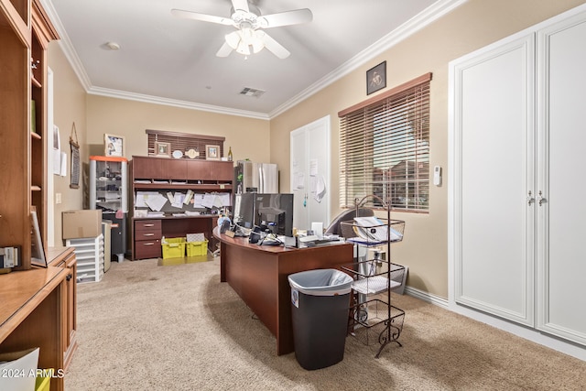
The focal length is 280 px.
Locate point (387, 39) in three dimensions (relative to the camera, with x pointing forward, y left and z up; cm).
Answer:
(334, -114, 186)

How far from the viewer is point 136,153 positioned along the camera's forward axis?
5.33 metres

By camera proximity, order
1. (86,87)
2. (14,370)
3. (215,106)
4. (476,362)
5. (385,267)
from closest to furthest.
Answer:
(14,370), (476,362), (385,267), (86,87), (215,106)

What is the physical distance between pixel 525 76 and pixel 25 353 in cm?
354

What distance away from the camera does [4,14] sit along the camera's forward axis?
1.30m

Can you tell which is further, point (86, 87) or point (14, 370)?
point (86, 87)

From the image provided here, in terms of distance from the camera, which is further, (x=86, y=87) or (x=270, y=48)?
(x=86, y=87)

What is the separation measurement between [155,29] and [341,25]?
2.11 m

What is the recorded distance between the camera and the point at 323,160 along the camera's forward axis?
461cm

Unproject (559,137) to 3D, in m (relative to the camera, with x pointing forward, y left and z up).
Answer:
(1.98, -1.90, 0.41)

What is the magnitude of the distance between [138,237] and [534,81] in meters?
5.54

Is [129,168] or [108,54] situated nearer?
[108,54]

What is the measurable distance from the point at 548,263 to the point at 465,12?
2.28 metres

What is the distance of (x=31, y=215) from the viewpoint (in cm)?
149

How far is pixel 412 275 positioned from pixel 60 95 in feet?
15.4

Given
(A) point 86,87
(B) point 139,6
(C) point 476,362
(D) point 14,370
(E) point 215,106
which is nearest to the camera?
(D) point 14,370

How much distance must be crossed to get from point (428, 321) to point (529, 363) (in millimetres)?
719

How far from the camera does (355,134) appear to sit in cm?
398

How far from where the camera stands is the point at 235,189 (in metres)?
5.88

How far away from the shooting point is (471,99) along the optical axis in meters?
2.54

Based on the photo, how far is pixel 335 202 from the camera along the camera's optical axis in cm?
434

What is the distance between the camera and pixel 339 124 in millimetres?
4281

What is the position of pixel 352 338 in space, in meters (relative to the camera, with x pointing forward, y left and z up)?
(2.20, -0.47, -1.13)
